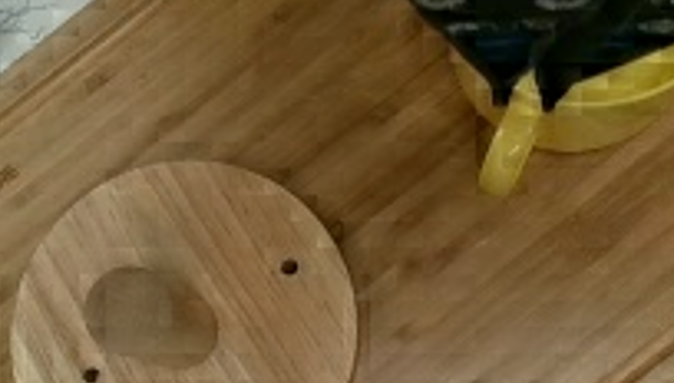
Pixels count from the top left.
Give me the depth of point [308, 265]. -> Point [308, 265] sits about 0.408m away.
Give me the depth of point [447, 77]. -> Point [447, 77] sits about 0.446m away.
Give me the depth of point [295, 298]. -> Point [295, 298] sits about 0.405m away.
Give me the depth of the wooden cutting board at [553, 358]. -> The wooden cutting board at [553, 358] sits about 0.415m away.
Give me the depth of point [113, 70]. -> Point [113, 70] sits about 0.465m away.
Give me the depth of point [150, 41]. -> Point [150, 41] sits about 0.466m away.
